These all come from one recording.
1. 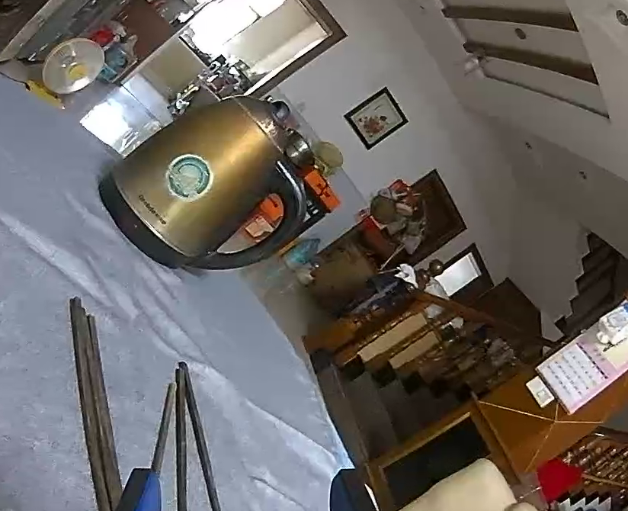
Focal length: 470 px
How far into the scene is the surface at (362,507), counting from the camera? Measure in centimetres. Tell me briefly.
It's 9cm away.
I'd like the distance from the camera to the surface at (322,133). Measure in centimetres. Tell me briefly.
I'd say 479cm.
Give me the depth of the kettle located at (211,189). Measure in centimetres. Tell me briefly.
Depth: 52cm.
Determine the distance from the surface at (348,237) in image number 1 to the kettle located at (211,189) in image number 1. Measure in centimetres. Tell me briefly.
Around 483cm, point to point.
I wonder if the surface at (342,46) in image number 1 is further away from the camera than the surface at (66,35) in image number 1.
yes
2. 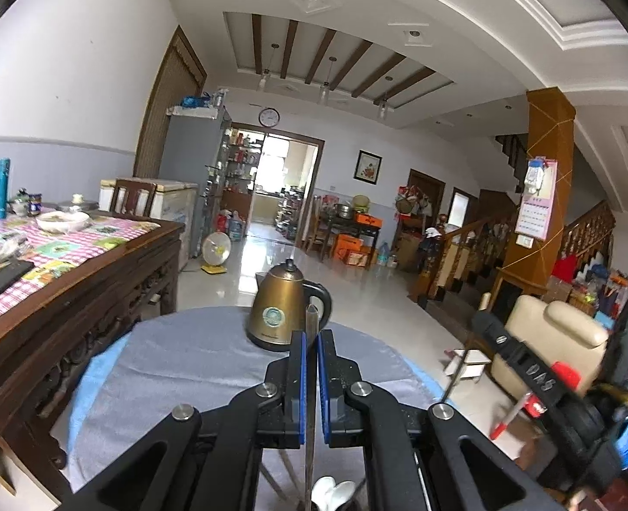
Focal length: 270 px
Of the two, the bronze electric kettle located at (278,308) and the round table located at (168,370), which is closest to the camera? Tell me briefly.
The round table is closer.
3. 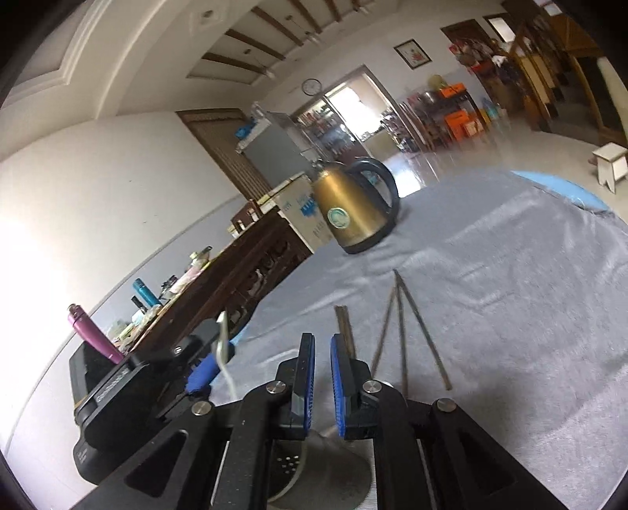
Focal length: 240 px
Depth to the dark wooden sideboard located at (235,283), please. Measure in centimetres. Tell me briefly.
It's roughly 73cm from the lens.
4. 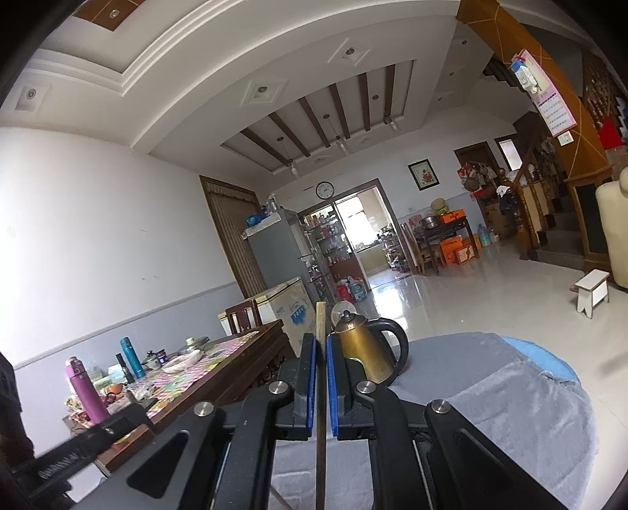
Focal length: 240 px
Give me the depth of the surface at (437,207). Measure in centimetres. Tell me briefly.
398cm from the camera.
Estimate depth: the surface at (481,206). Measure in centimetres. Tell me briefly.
Depth: 387cm.
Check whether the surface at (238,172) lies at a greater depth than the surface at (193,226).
yes
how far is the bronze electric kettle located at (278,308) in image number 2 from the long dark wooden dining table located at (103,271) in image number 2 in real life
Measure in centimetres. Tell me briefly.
Around 42cm, point to point.
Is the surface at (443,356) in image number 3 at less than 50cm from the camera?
yes
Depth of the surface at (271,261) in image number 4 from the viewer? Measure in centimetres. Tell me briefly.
Its depth is about 314cm.
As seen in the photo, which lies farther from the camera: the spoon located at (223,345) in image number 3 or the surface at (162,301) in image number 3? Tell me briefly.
I think the surface at (162,301) in image number 3.
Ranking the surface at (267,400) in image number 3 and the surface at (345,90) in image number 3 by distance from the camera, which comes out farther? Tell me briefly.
That would be the surface at (345,90) in image number 3.
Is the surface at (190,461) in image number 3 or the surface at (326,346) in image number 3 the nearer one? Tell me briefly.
Should be the surface at (190,461) in image number 3.
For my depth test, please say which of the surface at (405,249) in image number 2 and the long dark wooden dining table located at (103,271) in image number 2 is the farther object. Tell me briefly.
The surface at (405,249) in image number 2 sits farther back.
